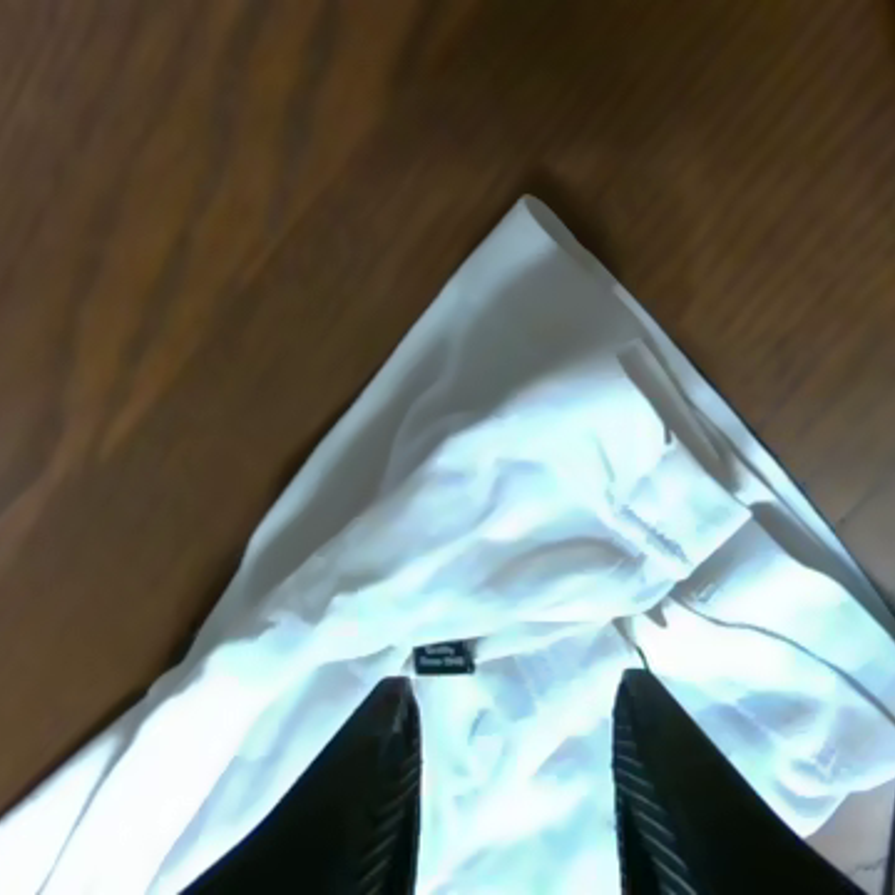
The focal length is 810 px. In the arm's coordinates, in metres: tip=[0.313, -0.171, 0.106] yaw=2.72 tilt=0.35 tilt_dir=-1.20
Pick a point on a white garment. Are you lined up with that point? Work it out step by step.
White garment: pixel (543, 538)
Where the gripper would land: (620, 511)
Error right in the picture ≈ -0.019 m
Error up in the picture ≈ -0.007 m
Picture right, in the arm's axes = (cos(yaw), sin(yaw)) = (cos(2.72), sin(2.72)) = (-0.912, 0.409)
Picture up, in the arm's axes = (-sin(yaw), cos(yaw)) = (-0.409, -0.912)
Move = error right × picture right + error up × picture up = -0.019 × (-0.912, 0.409) + (-0.007) × (-0.409, -0.912) = (0.020, -0.001) m
New position = tip + move = (0.313, -0.171) + (0.020, -0.001) = (0.333, -0.172) m
Length of the move = √(0.020² + (-0.001)²) = 0.02002 m
Lined up (within 0.02 m)? 0.02002 ≥ 0.02, so no
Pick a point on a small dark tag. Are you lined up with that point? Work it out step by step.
Small dark tag: pixel (443, 660)
Where the gripper would land: (620, 511)
Error right in the picture ≈ -0.049 m
Error up in the picture ≈ -0.048 m
Picture right, in the arm's axes = (cos(yaw), sin(yaw)) = (cos(2.72), sin(2.72)) = (-0.912, 0.409)
Picture up, in the arm's axes = (-sin(yaw), cos(yaw)) = (-0.409, -0.912)
Move = error right × picture right + error up × picture up = -0.049 × (-0.912, 0.409) + (-0.048) × (-0.409, -0.912) = (0.064, 0.024) m
New position = tip + move = (0.313, -0.171) + (0.064, 0.024) = (0.377, -0.147) m
Length of the move = √(0.064² + 0.024²) = 0.068 m
Lined up (within 0.02 m)? 0.068 ≥ 0.02, so no
